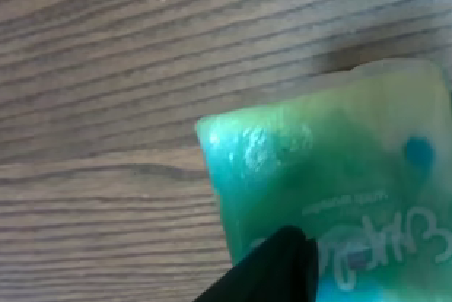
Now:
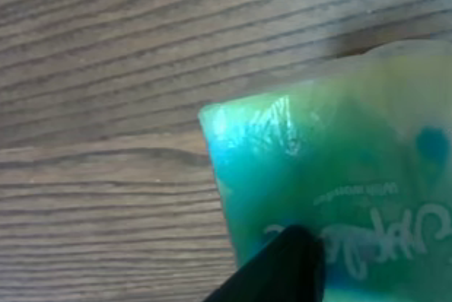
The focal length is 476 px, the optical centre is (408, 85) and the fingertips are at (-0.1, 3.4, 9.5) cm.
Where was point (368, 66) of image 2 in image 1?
[355, 81]
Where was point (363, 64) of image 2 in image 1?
[351, 80]
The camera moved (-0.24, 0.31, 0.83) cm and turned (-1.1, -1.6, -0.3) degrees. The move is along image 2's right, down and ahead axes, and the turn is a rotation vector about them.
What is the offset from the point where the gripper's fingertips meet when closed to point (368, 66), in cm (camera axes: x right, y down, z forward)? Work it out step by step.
Match in image 1: (355, 81)
Lens distortion: small
Without the rotation = (355, 81) rotated by (1.1, 1.6, 0.3) degrees = (368, 72)
Parallax in y = 72 - 66 = 6 px, too small to triangulate
Depth: about 8.8 cm
Right of the camera = (x - centre x) * depth / focal length = (368 - 408) * 8.8 / 476 = -0.7 cm
Down from the camera = (y - centre y) * depth / focal length = (66 - 85) * 8.8 / 476 = -0.4 cm
Offset = (right, down, depth) - fingertips = (-0.7, -0.4, 8.8) - (-0.1, 3.4, 9.5) = (-0.6, -3.8, -0.7) cm
Would the fingertips close on that exact spot? no
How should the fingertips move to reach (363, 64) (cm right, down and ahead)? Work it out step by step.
Match in image 1: (351, 80)
Lens distortion: small
Without the rotation = (351, 80) rotated by (1.1, 1.6, 0.3) degrees = (364, 71)
Parallax in y = 71 - 64 = 7 px, too small to triangulate
Depth: about 8.8 cm
Right of the camera = (x - centre x) * depth / focal length = (363 - 408) * 8.8 / 476 = -0.8 cm
Down from the camera = (y - centre y) * depth / focal length = (64 - 85) * 8.8 / 476 = -0.4 cm
Offset = (right, down, depth) - fingertips = (-0.8, -0.4, 8.8) - (-0.1, 3.4, 9.5) = (-0.7, -3.8, -0.7) cm
Would the fingertips close on that exact spot? no
